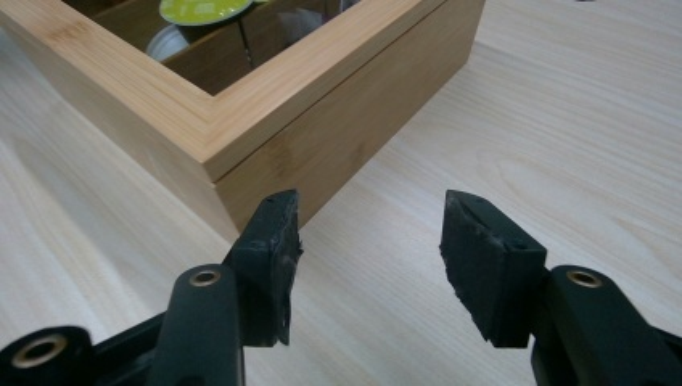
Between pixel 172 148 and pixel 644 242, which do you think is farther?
pixel 644 242

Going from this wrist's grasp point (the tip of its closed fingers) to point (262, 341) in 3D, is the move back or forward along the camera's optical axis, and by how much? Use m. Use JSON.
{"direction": "back", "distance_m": 0.039}

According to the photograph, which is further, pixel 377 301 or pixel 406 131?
pixel 406 131

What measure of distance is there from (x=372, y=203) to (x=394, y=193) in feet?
0.05

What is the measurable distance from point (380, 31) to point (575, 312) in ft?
0.46

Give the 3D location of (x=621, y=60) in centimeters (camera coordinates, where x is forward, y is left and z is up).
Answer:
(27.9, -22.6, 10.6)

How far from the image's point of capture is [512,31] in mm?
307

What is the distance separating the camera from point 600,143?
0.746 feet

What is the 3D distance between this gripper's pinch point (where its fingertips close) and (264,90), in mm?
64

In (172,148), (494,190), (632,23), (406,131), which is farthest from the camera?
(632,23)

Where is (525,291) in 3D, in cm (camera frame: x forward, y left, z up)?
(6.9, -3.7, -2.0)

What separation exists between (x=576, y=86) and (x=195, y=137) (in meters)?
0.28

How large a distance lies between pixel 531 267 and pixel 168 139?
4.64 inches

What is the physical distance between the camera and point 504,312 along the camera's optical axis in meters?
0.07

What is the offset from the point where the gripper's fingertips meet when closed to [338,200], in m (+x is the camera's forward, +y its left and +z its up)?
(0.095, 0.010, 0.002)

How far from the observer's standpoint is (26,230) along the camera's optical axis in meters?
0.20

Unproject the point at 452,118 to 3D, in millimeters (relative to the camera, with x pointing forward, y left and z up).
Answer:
(245, -79, 52)

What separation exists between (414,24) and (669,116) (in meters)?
0.20

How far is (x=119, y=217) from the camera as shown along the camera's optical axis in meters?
0.21

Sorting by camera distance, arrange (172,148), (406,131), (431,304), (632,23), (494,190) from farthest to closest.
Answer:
(632,23) > (406,131) > (494,190) > (431,304) > (172,148)

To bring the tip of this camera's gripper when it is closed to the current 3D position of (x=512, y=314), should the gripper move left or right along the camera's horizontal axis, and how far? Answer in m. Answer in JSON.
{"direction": "right", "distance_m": 0.026}

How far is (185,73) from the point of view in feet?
0.59

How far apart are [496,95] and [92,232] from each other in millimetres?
282

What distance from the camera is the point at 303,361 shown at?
15.7 centimetres

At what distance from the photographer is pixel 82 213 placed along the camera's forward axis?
8.23 inches

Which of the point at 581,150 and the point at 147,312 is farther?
the point at 581,150

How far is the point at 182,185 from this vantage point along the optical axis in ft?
0.56
